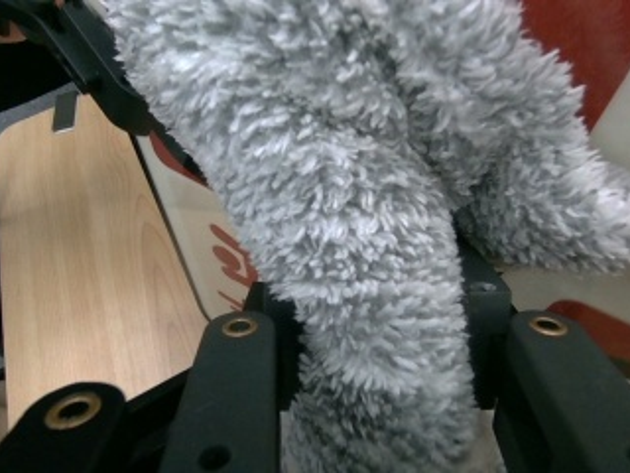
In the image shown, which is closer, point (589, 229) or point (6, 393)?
point (589, 229)

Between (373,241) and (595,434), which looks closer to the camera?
(595,434)

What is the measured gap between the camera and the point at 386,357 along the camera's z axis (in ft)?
0.236

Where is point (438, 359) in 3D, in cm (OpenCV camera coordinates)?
(2.1, 2.1, 7.2)

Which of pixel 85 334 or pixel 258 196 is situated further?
pixel 85 334

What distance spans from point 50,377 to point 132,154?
19.0 cm

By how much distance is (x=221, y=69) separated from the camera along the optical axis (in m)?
0.067

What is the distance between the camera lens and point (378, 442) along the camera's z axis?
74mm

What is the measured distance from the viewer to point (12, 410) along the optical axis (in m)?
0.304

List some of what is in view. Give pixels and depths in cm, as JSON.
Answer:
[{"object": "cloth", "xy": [359, 245], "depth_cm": 7.0}]

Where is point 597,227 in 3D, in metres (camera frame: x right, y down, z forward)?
(0.049, -0.002, 0.072)

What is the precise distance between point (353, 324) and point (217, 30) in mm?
52

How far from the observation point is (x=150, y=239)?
0.343 m

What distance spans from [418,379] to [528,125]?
47 millimetres

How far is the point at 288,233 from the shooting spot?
7.3 cm

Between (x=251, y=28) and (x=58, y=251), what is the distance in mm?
353

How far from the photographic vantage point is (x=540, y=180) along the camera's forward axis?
0.074m

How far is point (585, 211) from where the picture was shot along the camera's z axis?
0.236ft
